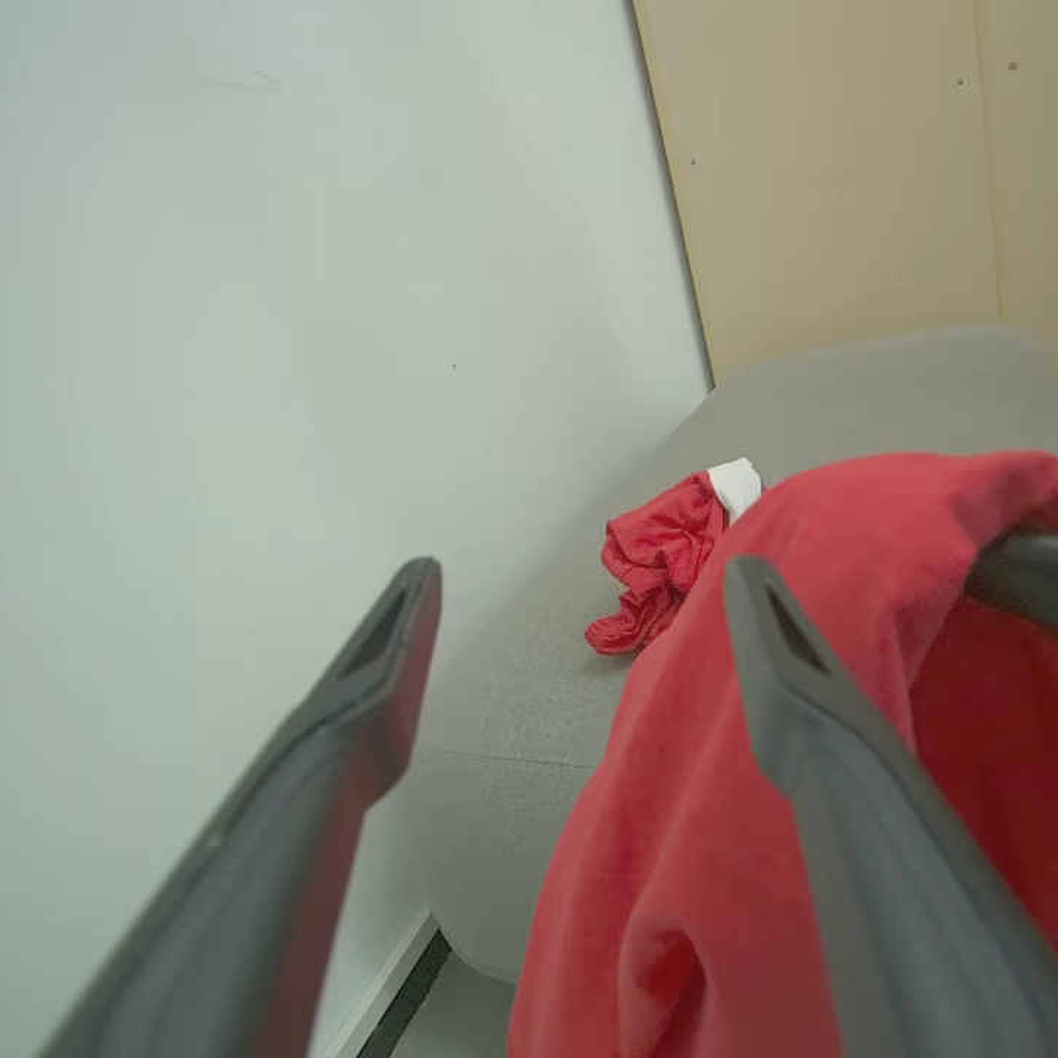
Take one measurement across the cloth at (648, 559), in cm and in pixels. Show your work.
Physical size ≈ 15.7 cm
Opposite edges: (590, 644), (712, 468)
Size in pixels = √((712 - 590)² + (644 - 468)²) = 214 px
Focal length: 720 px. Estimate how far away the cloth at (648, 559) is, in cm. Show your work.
Distance from the camera = focal length × physical size / size in pixels = 720 × 15.7 / 214 = 52.8 cm
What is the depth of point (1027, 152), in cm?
96.2
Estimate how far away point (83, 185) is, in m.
0.483
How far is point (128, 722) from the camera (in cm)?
48.8
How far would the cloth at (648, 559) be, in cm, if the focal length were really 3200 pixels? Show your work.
Distance from the camera = focal length × physical size / size in pixels = 3200 × 15.7 / 214 = 234.8 cm
